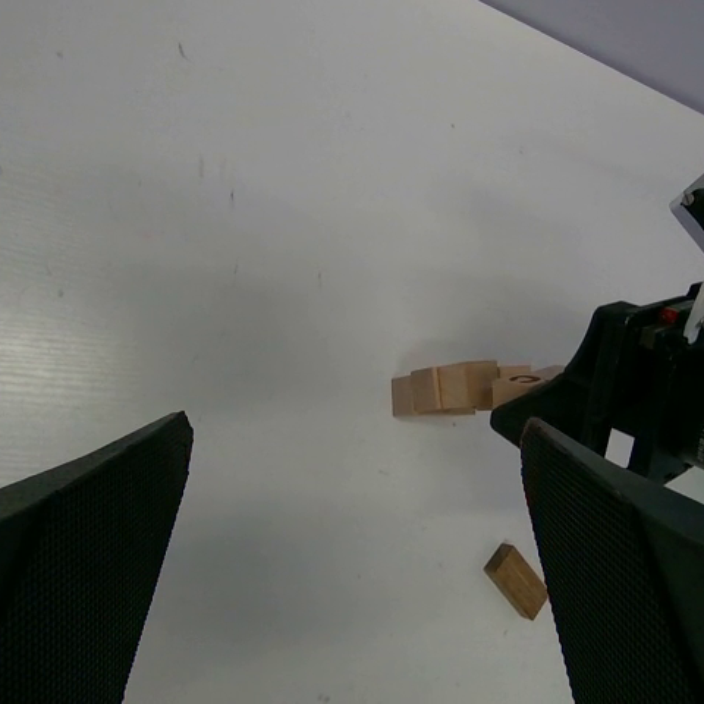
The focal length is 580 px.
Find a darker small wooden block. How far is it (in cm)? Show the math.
Pixel: (509, 571)
Opposite edges: (504, 593), (531, 570)
Span in pixels = √((531 − 504)² + (593 − 570)²) = 35 px
Physical span ≈ 3.1 cm
Depth = focal length × physical span / span in pixels = 580 × 3.1 / 35 = 51.4 cm
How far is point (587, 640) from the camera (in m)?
0.100
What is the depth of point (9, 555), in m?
0.078
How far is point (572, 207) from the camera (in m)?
0.585
